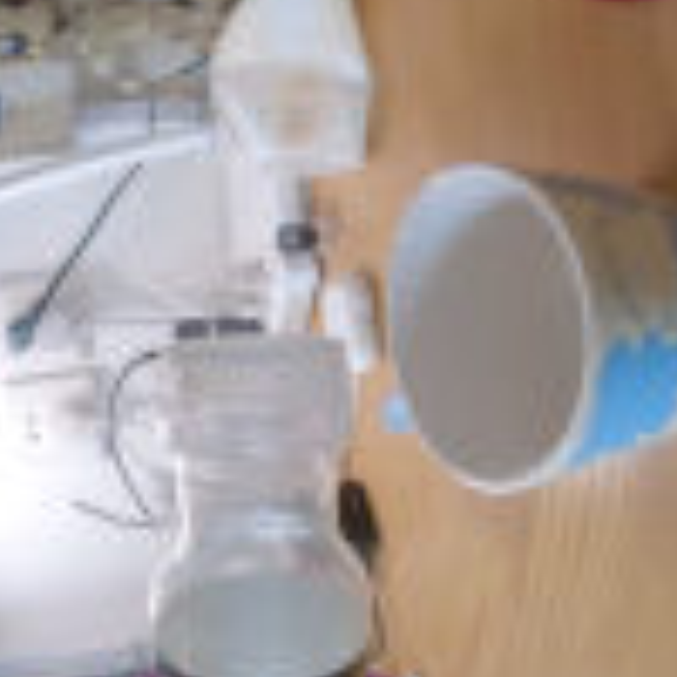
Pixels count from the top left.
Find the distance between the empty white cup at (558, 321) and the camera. From the viewpoint of this photo, the empty white cup at (558, 321) is 0.188 m away.
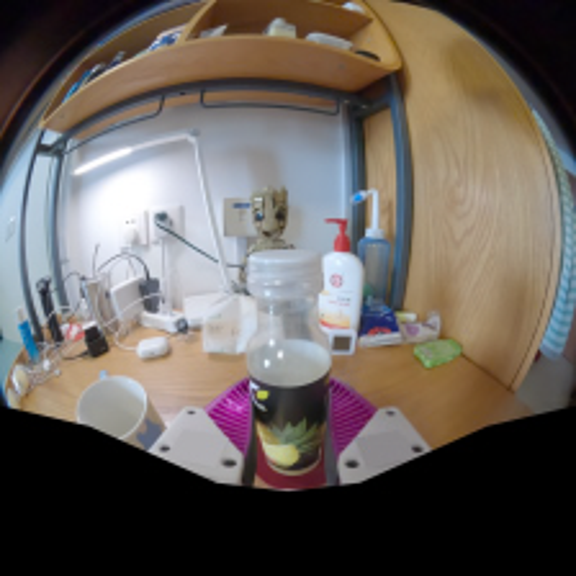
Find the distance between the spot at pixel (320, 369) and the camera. From the viewpoint of this photo, the spot at pixel (320, 369) is 0.100 m away.
